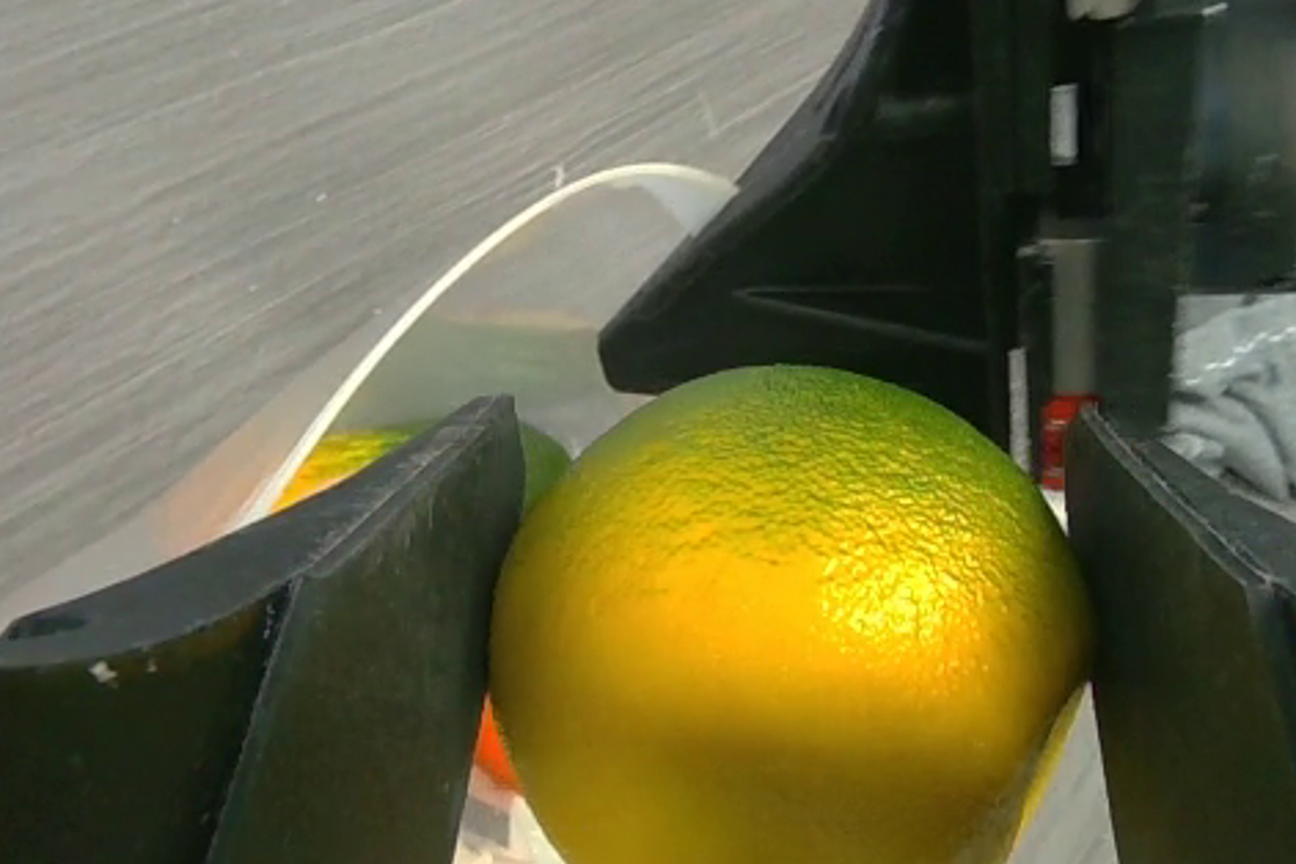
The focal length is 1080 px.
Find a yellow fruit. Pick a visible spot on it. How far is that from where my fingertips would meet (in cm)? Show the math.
Where the fingertips would meet: pixel (785, 430), depth: about 14.9 cm
Yellow fruit: pixel (791, 653), depth: about 10.2 cm
Forward = object depth - fingertip depth = 10.2 - 14.9 = -4.7 cm
Right of the fingertips: about 0.1 cm
Down from the fingertips: about 1.6 cm
Total distance = sqrt(forward^2 + right^2 + down^2) = sqrt((-4.7)^2 + 0.1^2 + 1.6^2) = 5.0 cm
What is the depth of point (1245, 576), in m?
0.088
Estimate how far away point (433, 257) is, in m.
0.448
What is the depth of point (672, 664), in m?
0.103
